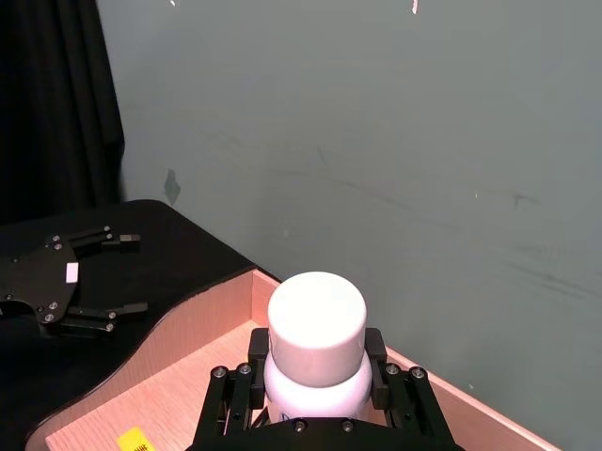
(1) the camera and the surface at (x=529, y=428) less than 20 cm apart? Reply YES or NO.
Solution: NO.
(2) What's the depth to the surface at (x=489, y=210)?
Solution: That's 32.9 cm.
(3) How much farther into the scene does the surface at (x=126, y=285) lie than the surface at (x=318, y=340)?
Solution: Depth difference is 40.5 cm.
(4) Compute the depth of the surface at (x=311, y=370) in camera coordinates.
Solution: The depth is 12.0 cm.
(5) Is the surface at (x=50, y=260) farther from the camera than the surface at (x=155, y=116), or is it the other way around?
Solution: I think the surface at (x=155, y=116).
(6) I'd like to know the distance between the surface at (x=126, y=285) and the surface at (x=318, y=340).
Solution: 47.8 cm
